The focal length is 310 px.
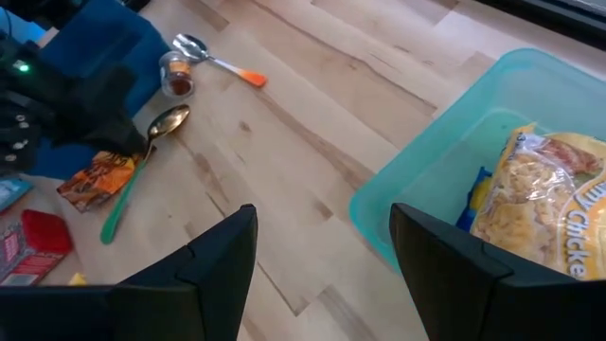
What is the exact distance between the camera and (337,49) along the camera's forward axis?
0.368 m

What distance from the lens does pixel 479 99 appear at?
26.4 cm

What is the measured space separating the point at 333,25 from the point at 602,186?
0.311 metres

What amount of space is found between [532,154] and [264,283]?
0.238 metres

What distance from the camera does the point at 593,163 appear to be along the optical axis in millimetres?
190

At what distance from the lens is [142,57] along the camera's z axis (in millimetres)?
407

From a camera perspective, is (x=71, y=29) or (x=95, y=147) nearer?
(x=95, y=147)

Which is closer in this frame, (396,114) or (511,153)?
(511,153)

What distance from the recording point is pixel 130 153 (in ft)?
1.226

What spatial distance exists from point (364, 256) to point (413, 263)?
0.179m

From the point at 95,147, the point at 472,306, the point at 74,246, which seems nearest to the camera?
the point at 472,306

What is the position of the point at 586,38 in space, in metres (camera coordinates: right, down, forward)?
(0.257, -0.118, 0.276)

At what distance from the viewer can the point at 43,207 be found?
17.02 inches

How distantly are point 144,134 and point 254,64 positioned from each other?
0.586 ft

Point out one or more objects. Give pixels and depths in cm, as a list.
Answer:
- yellow chicken ramen pack [544,203]: 18.0 cm

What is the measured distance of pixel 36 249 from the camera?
0.348 m

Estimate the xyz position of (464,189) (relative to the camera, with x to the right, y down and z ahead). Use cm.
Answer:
(14.0, 1.8, 26.3)

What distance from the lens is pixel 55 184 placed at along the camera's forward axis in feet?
1.452
